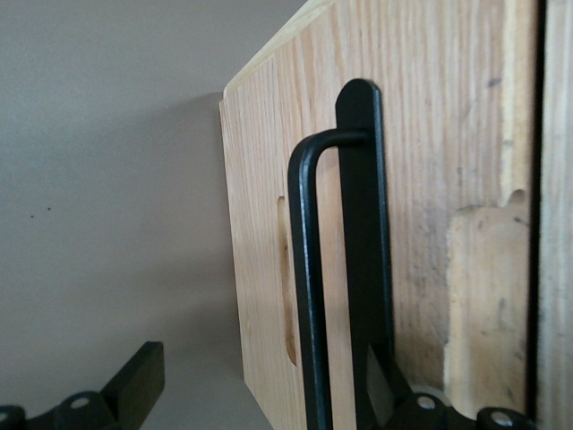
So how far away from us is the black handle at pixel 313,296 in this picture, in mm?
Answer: 133
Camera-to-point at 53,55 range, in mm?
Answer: 291
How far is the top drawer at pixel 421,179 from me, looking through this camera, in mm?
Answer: 119
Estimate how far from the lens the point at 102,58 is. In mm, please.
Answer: 306
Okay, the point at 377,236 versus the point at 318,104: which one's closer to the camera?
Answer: point at 377,236
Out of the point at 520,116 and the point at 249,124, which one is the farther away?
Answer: point at 249,124
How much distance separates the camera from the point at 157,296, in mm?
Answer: 345
